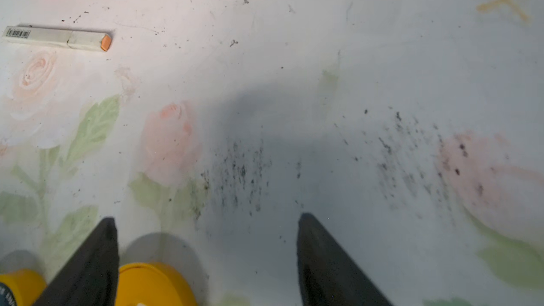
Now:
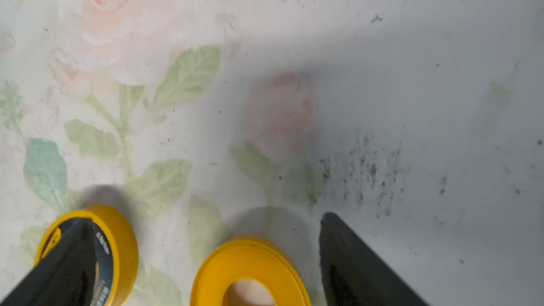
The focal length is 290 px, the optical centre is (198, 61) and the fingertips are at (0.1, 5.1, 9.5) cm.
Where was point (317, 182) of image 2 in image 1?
[200, 195]
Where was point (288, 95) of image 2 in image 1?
[173, 123]
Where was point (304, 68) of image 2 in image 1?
[183, 97]
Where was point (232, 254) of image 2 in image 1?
[121, 281]
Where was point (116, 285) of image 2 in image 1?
out of view
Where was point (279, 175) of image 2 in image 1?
[169, 197]
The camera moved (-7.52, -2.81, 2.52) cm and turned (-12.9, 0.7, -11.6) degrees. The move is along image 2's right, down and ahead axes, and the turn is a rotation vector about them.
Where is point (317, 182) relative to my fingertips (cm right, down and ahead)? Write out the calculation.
Match in image 1: (200, 195)
Lens distortion: small
Without the rotation = (200, 195) rotated by (12.9, -0.7, 11.6) degrees = (178, 120)
Shift in x = 178 − 317 = -139 px
Pixels from centre = 178 − 198 = -20 px
Depth = (focal length × move right − pixels from centre × move ahead) ÷ shift = (290 × (-7.52) − (-20) × 2.52) ÷ (-139) = (-2180.8 − (-50.4)) ÷ (-139) = -2130.4 ÷ (-139) = 15.3 cm
Right of the camera ≈ 6.2 cm
Down from the camera ≈ 6.0 cm
From the fingertips = (right, down, depth) − fingertips = (6.2, 6.0, 15.3) − (0.1, 5.1, 9.5) = (6.1, 0.9, 5.8) cm
Between the fingers? no
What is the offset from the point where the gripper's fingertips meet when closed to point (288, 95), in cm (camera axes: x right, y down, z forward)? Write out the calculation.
Match in image 1: (173, 123)
Lens distortion: small
Without the rotation = (173, 123) rotated by (12.9, -0.7, 11.6) degrees = (165, 51)
Shift in x = 165 − 288 = -123 px
Pixels from centre = 165 − 198 = -33 px
Depth = (focal length × move right − pixels from centre × move ahead) ÷ shift = (290 × (-7.52) − (-33) × 2.52) ÷ (-123) = (-2180.8 − (-83.16)) ÷ (-123) = -2097.64 ÷ (-123) = 17.1 cm
Right of the camera = (x − centre x) × depth ÷ focal length = (288 − 198) × 17.1 ÷ 290 = 5.3 cm
Down from the camera = (y − centre y) × depth ÷ focal length = (95 − 61) × 17.1 ÷ 290 = 2.0 cm
From the fingertips = (right, down, depth) − fingertips = (5.3, 2.0, 17.1) − (0.1, 5.1, 9.5) = (5.2, -3.1, 7.6) cm
Between the fingers? no
